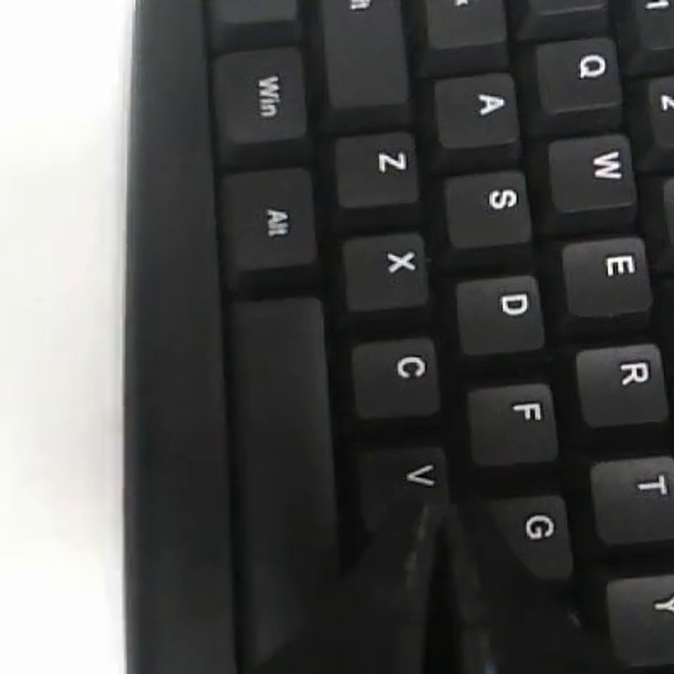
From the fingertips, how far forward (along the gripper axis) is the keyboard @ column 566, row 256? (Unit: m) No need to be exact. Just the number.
0.04
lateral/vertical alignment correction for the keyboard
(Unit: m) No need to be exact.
right: 0.02, then up: 0.04
